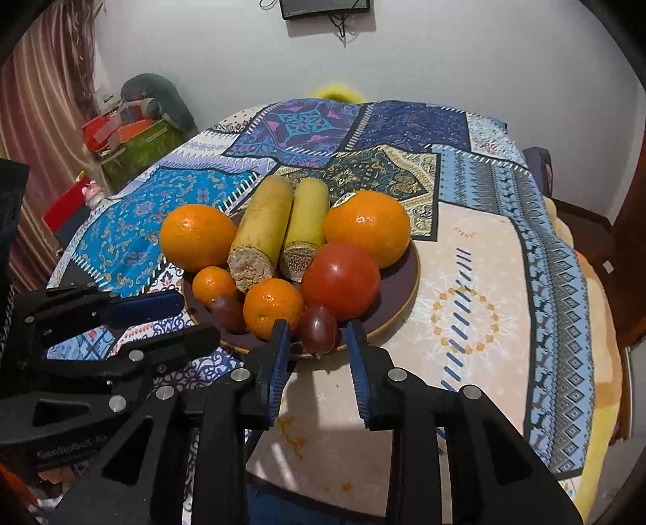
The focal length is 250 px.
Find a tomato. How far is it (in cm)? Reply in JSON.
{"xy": [342, 279], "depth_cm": 13.6}
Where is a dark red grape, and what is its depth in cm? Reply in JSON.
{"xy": [317, 328], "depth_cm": 12.6}
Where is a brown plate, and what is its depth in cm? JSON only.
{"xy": [384, 318], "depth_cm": 14.5}
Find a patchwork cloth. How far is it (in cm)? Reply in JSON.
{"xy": [501, 316], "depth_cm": 14.6}
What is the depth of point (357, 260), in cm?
13.9
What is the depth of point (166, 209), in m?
0.291
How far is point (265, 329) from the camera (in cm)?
13.3
